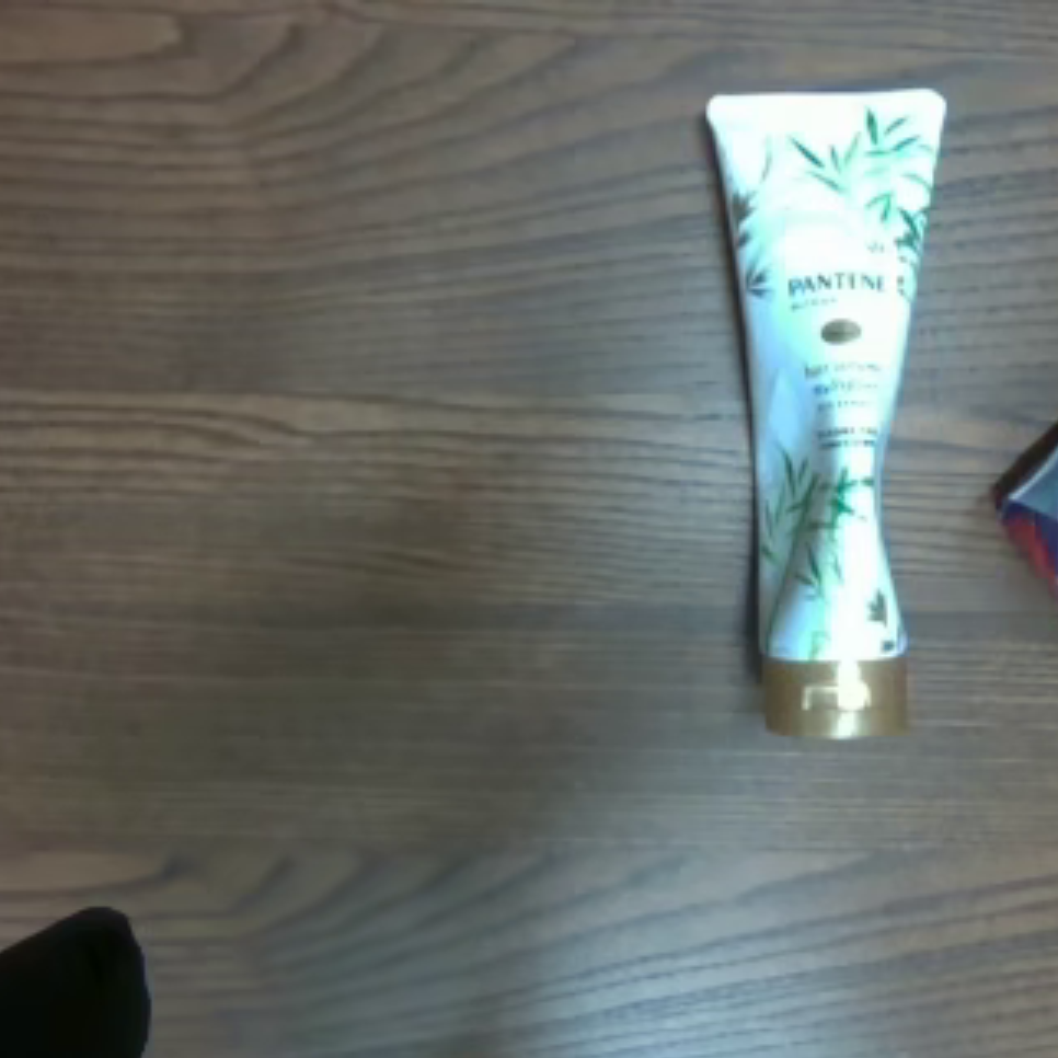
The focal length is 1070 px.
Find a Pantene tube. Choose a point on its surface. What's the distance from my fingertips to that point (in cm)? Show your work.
Where the fingertips would meet: at (673, 973), depth ≈ 9.5 cm
Pantene tube: at (823, 152), depth ≈ 34.4 cm
Ahead = object depth - fingertip depth = 34.4 - 9.5 = 24.9 cm
Right of the fingertips ≈ 4.6 cm
Down from the fingertips ≈ -17.7 cm
Distance = sqrt(ahead^2 + right^2 + down^2) = sqrt(24.9^2 + 4.6^2 + (-17.7)^2) = 30.9 cm
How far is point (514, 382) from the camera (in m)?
0.369
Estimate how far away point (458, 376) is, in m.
0.367
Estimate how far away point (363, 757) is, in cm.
37.9
